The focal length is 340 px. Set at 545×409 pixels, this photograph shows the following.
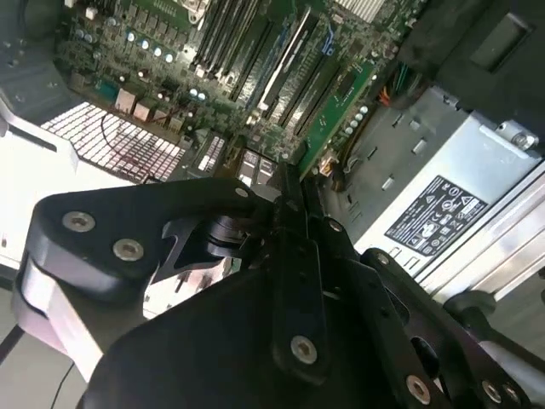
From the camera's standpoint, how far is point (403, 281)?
11.4cm

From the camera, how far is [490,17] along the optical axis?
212 millimetres

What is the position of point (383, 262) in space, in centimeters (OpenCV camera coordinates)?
(4.0, 2.2, 12.0)

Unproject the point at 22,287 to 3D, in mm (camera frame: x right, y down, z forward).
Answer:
(-58, 20, 78)

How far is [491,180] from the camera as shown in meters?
0.245

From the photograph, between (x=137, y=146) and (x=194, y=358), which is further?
(x=137, y=146)

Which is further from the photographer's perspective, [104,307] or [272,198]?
[272,198]

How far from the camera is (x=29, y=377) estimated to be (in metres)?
1.407

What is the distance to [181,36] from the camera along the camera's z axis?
33.3cm

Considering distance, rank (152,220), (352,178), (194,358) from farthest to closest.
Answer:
(352,178)
(152,220)
(194,358)

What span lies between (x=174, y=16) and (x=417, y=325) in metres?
0.345

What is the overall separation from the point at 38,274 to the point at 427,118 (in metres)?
0.276

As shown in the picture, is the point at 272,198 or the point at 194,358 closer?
the point at 194,358

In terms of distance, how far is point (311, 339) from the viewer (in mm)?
68

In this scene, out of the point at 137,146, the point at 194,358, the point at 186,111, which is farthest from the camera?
the point at 186,111

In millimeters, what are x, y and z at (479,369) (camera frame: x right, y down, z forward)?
(54, 43, 86)

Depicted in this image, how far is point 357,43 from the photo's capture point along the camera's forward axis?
1.095 feet

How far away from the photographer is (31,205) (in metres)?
0.486

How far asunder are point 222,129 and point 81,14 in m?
0.177

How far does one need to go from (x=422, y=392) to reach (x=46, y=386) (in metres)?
1.877

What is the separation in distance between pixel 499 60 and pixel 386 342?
222mm

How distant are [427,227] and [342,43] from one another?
0.649 ft

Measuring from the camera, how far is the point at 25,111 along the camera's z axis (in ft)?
0.879
